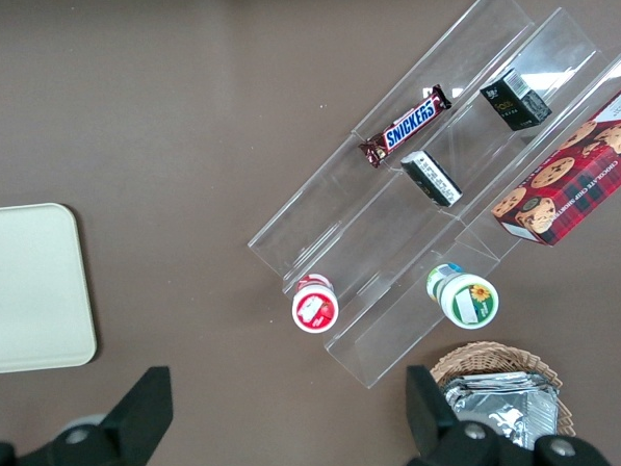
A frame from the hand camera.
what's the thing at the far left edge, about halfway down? It's a flat, pale tray with rounded corners.
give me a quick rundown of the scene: A clear stepped stand sits on a brown surface with a candy bar, two small dark packages, a plaid cookie box and two small round tubs on or against it. A pale tray lies off to the left, and a wicker basket holding a silver foil packet is at the lower right. Two dark gripper fingers show along the bottom edge.
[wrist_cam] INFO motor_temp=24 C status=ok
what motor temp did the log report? 24 C
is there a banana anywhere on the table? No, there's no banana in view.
In this picture, how far from the camera is the candy bar near <406, 132>? around 512 millimetres
